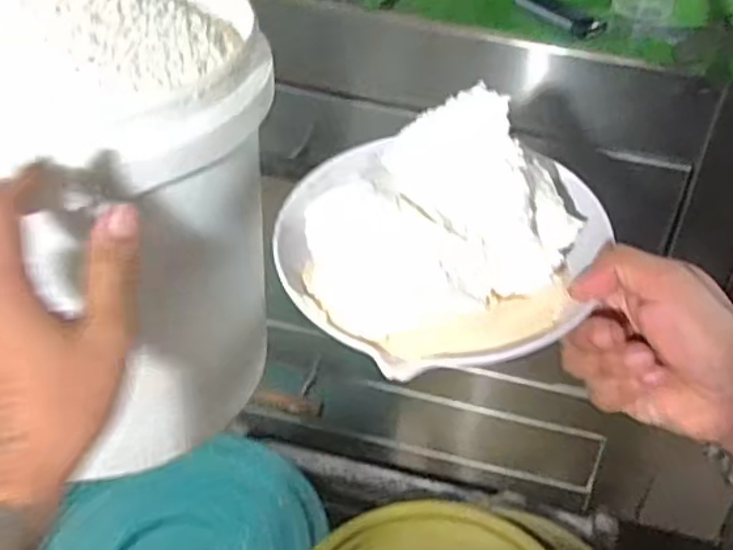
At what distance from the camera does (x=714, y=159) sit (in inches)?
30.36

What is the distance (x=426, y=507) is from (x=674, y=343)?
82.3 cm

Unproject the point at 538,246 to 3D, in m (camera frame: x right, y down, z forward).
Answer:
(0.095, -0.016, 0.403)

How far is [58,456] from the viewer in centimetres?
36.3

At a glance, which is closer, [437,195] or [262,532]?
[437,195]

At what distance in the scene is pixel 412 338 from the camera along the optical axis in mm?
389

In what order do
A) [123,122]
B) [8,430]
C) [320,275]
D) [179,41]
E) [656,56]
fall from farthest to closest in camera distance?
[656,56], [179,41], [123,122], [320,275], [8,430]

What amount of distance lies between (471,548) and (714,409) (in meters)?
0.76

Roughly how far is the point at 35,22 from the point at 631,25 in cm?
59.1

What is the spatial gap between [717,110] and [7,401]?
696 mm

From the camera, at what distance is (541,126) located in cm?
82.4

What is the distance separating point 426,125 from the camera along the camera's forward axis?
40.7cm

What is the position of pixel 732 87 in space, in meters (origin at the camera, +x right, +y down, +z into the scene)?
(0.384, -0.197, 0.726)

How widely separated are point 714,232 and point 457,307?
1.780 ft

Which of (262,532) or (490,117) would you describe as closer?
(490,117)

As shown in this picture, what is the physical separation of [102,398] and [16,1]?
0.32 m

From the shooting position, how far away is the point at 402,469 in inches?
50.83

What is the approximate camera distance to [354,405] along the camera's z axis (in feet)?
4.26

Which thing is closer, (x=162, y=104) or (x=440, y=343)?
(x=440, y=343)

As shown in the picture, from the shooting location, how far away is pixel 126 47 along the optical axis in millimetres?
524

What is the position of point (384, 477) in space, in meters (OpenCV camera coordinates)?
(0.036, 0.334, 1.291)

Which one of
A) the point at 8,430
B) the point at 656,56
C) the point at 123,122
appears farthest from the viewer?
the point at 656,56

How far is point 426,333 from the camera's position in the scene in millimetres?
389
